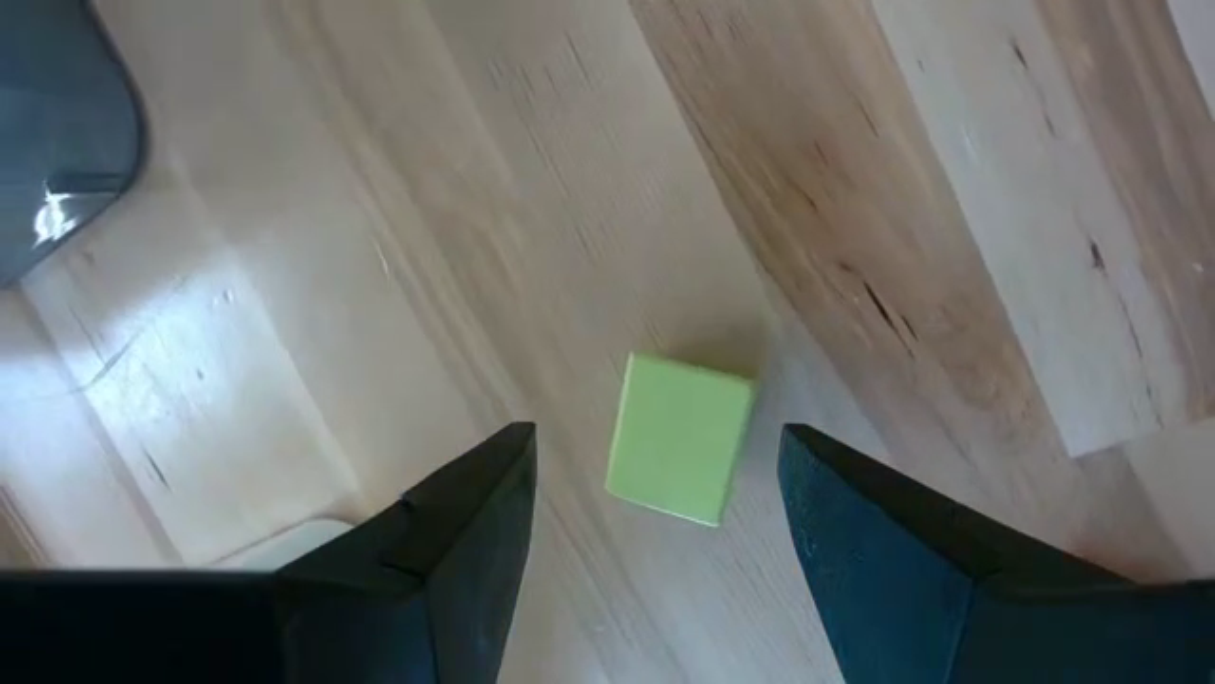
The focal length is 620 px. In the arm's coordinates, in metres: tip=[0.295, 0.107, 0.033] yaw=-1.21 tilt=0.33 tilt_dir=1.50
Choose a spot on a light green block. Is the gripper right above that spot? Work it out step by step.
Light green block: at (678, 437)
Going straight down, the gripper lands at: (697, 405)
Gap right in the image ≈ -0.004 m
Gap up in the image ≈ -0.008 m
Image right, in the arm's axes = (cos(yaw), sin(yaw)) = (cos(-1.21), sin(-1.21)) = (0.353, -0.936)
Image up, in the arm's axes = (-sin(yaw), cos(yaw)) = (0.936, 0.353)
Move = gap right × image right + gap up × image up = -0.004 × (0.353, -0.936) + (-0.008) × (0.936, 0.353) = (-0.009, 0.001) m
Target = tip + move = (0.295, 0.107) + (-0.009, 0.001) = (0.286, 0.108) m
Distance to move = √((-0.009)² + 0.001²) = 0.009 m
Lined up (within 0.02 m)? 0.009 < 0.02, so yes
